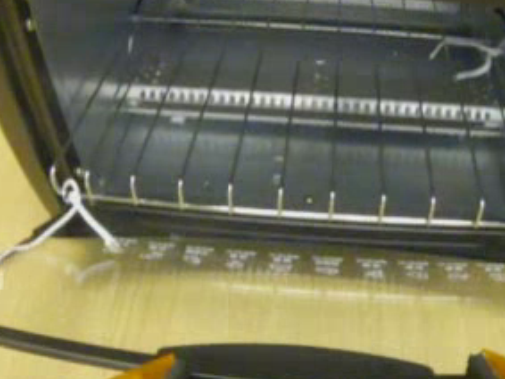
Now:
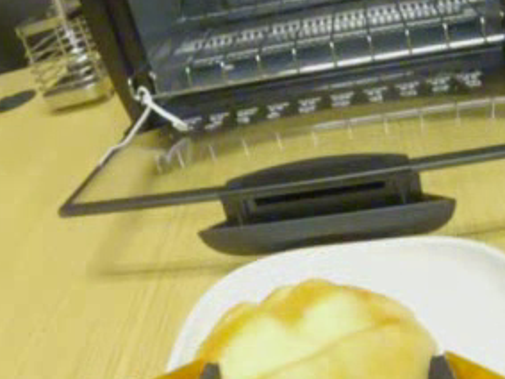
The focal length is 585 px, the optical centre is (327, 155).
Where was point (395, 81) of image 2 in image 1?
[399, 254]
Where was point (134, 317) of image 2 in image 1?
out of view
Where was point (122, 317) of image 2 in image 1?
out of view
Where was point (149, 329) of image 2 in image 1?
out of view
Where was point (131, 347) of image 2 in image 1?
out of view
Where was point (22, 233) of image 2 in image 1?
out of view
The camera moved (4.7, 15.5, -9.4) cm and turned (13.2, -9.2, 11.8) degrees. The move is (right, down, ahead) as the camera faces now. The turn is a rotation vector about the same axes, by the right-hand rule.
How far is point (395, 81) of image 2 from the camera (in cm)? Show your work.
In image 1: (399, 254)
Lens distortion: too large to triangulate
Depth by eye ~ 33.8 cm
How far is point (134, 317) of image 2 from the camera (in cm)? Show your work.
In image 1: out of view, so can't triangulate
Depth by eye ~ 24.1 cm
